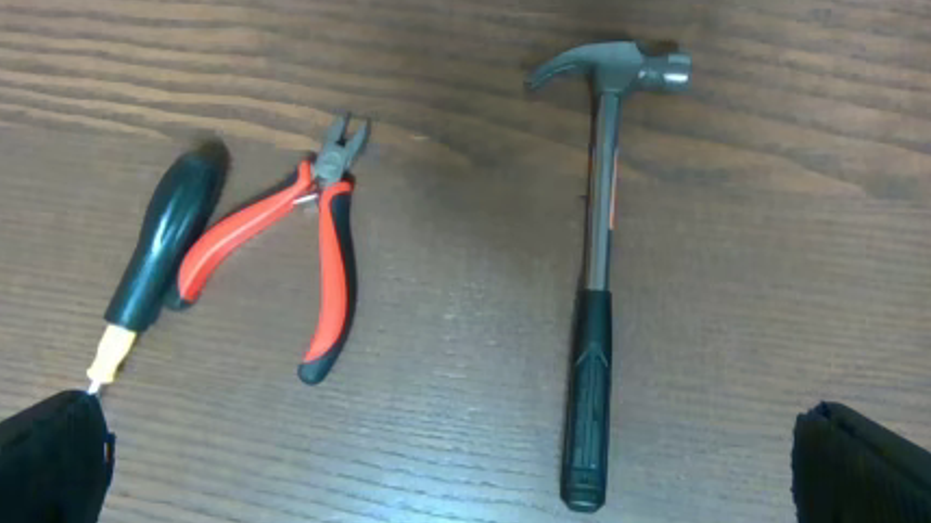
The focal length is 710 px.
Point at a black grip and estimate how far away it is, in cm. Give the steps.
Location: (591, 350)
Endpoints: (582, 511), (593, 292)
Apparent size = √((593 - 582)² + (511 - 292)²) = 219 px
Real size ≈ 8.1 cm
Distance from the camera = focal length · real size / apparent size = 710 · 8.1 / 219 = 26.3 cm
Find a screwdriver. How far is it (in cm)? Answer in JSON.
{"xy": [181, 207], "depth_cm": 28.7}
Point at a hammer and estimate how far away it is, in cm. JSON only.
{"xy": [619, 70], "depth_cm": 29.0}
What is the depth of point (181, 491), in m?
0.282
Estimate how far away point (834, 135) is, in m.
0.288
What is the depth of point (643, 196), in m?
0.290
